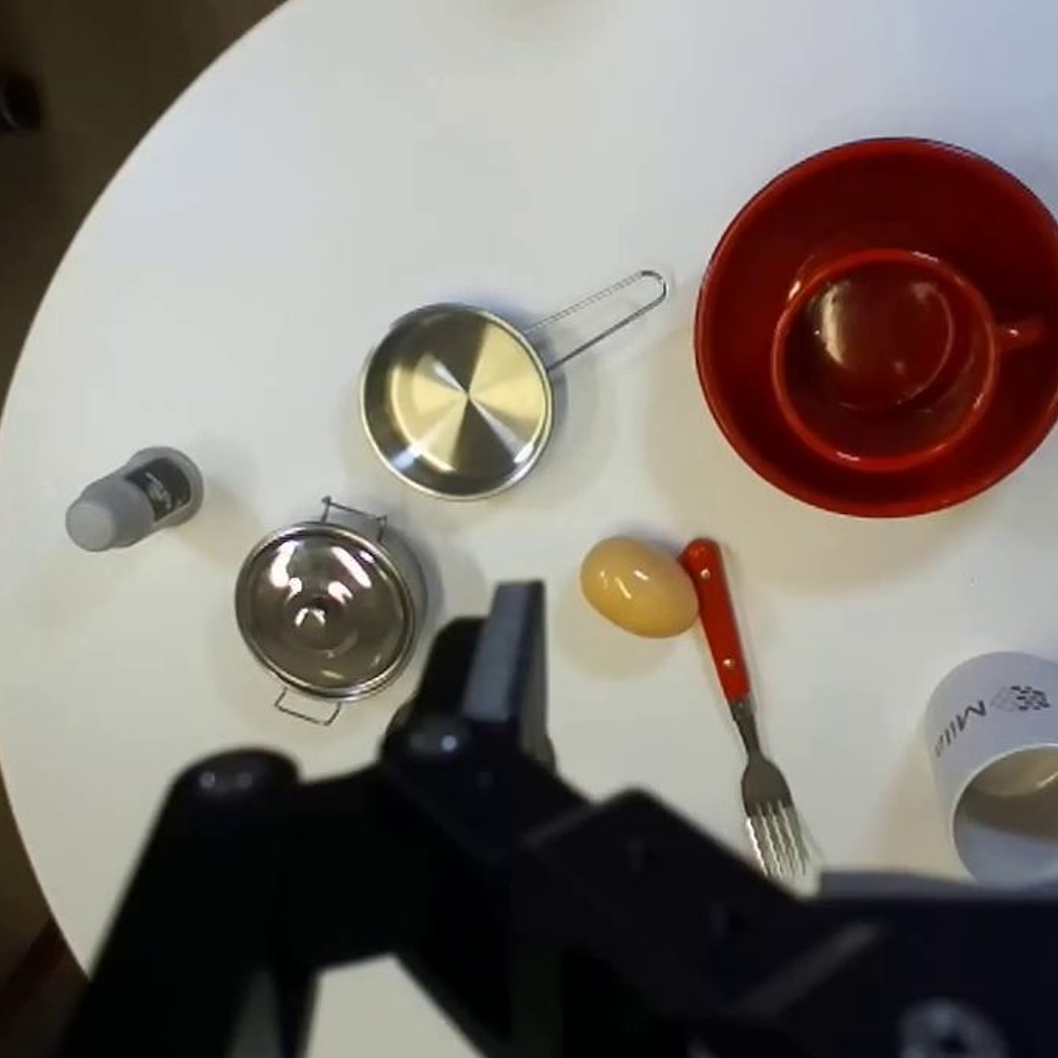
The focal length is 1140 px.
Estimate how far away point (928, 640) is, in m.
0.578
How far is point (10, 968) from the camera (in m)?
1.829
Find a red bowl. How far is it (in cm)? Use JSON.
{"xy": [889, 193], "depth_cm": 49.9}
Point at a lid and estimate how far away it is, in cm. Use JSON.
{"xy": [322, 594], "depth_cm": 57.9}
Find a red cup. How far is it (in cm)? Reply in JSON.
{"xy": [895, 341], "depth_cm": 53.3}
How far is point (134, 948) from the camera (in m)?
0.088
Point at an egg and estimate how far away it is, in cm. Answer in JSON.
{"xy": [640, 594], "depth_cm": 55.0}
